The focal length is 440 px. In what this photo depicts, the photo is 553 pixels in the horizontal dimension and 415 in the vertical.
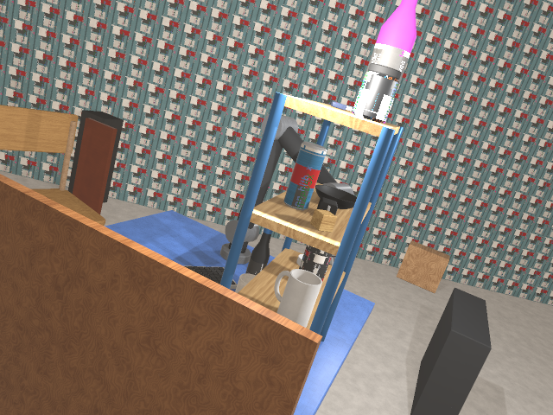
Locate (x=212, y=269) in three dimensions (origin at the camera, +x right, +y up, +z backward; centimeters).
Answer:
(-21.8, -21.2, -151.9)

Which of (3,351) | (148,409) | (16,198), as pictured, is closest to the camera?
(148,409)

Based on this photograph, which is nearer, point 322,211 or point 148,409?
point 148,409

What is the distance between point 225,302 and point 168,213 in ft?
4.74

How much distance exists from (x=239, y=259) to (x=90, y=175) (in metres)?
1.34

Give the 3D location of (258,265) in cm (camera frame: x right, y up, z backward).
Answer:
(-5.7, -18.9, -143.4)

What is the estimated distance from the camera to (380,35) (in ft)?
3.02

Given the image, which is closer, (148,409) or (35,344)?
(148,409)

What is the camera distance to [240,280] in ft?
4.30

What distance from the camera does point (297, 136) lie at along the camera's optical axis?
1.51 metres

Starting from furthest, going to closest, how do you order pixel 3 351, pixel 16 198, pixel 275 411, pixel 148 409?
1. pixel 3 351
2. pixel 16 198
3. pixel 148 409
4. pixel 275 411

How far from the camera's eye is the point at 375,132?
0.71 m

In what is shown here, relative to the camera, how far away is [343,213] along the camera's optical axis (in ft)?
3.24

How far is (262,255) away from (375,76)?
0.76 m

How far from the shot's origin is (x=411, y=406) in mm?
2183

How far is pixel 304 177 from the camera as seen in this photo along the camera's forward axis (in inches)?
34.83

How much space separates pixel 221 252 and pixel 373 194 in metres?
0.70

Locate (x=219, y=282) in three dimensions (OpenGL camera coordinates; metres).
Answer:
(-0.187, -0.243, -1.441)

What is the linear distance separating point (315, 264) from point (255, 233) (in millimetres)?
640

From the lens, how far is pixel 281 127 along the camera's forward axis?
1488 millimetres

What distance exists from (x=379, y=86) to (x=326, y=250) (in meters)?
0.32

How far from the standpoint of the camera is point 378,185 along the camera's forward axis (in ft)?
3.89
